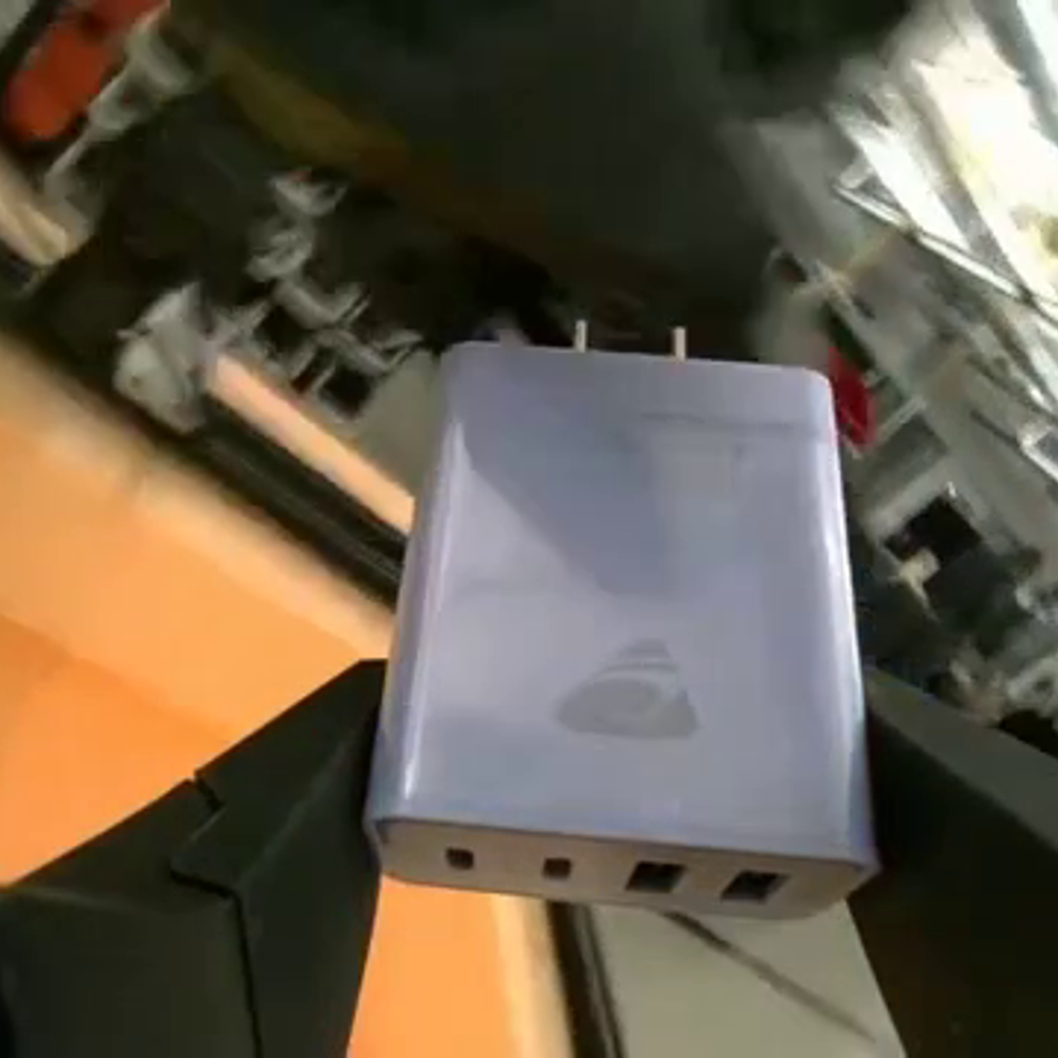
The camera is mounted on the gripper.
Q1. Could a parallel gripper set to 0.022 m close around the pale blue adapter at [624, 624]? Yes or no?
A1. No

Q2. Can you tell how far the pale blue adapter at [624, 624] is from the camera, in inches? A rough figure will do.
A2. The distance from the camera to the pale blue adapter at [624, 624] is 4 in.

